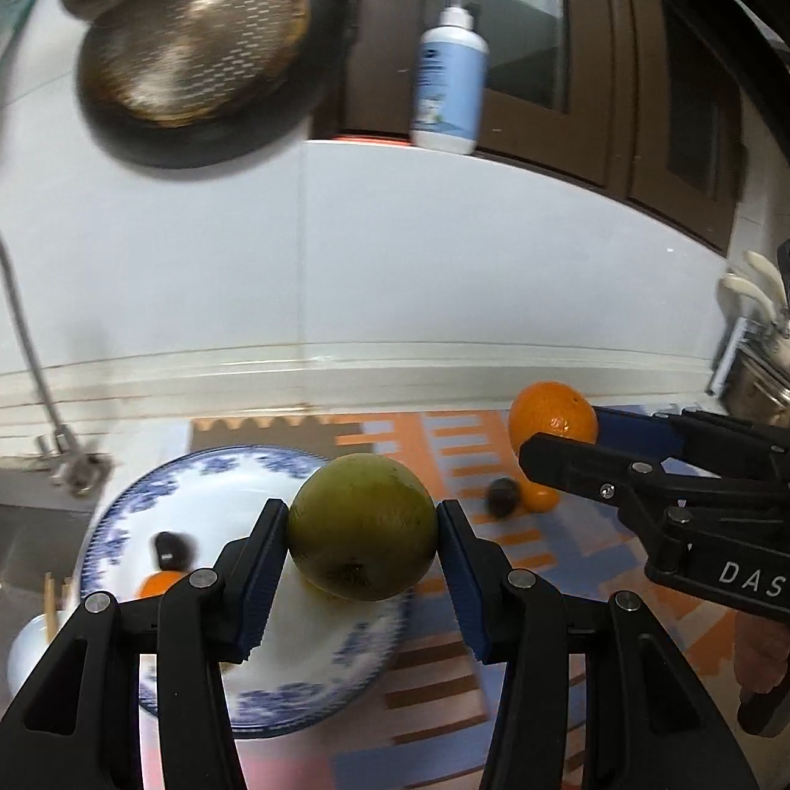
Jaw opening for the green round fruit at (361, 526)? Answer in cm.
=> ~5 centimetres.
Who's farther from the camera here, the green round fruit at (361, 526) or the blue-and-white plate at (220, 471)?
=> The blue-and-white plate.
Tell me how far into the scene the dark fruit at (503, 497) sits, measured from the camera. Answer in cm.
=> ~25 centimetres.
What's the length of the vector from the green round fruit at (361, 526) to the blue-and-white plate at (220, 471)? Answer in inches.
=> ~8 inches.
